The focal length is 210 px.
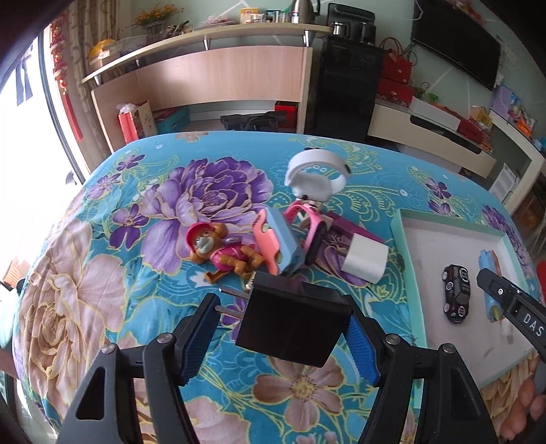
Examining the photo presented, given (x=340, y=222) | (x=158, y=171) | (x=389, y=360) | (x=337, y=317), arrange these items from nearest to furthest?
(x=389, y=360) < (x=337, y=317) < (x=340, y=222) < (x=158, y=171)

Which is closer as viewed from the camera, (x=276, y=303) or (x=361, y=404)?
(x=276, y=303)

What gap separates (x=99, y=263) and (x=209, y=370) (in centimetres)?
19.5

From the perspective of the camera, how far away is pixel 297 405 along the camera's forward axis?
132 millimetres

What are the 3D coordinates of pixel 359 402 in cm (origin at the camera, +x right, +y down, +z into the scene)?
(7.1, 13.9, 13.0)

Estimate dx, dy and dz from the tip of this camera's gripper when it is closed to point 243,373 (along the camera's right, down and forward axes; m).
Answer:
(-0.027, 0.075, 0.016)

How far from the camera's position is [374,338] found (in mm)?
72

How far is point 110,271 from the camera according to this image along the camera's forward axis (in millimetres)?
193

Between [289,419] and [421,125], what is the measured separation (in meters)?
1.58

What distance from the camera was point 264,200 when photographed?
0.27 metres

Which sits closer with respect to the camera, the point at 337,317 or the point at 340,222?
the point at 337,317

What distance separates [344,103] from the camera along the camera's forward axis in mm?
983

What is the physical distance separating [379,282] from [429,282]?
71 mm

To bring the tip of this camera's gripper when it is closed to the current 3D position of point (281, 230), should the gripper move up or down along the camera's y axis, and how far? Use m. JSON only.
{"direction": "up", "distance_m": 0.045}

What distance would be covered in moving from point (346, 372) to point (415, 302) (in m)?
0.10

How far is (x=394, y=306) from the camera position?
0.616 feet

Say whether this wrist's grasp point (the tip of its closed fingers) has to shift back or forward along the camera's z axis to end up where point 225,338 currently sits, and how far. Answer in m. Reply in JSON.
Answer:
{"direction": "forward", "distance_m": 0.034}

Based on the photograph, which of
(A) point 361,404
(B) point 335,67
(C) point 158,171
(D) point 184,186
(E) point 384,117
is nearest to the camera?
(A) point 361,404

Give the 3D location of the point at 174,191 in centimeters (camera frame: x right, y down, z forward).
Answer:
(-15.0, -7.2, 27.4)

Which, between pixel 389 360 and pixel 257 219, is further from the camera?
pixel 257 219

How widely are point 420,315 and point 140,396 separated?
0.27m

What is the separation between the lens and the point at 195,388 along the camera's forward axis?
0.14 m

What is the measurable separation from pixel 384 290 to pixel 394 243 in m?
0.07

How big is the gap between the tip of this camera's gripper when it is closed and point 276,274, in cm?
6.0

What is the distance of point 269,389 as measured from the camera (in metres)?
0.14

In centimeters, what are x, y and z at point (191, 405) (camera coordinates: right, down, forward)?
(-7.2, 13.7, 12.5)

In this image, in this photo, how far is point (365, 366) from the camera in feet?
0.22
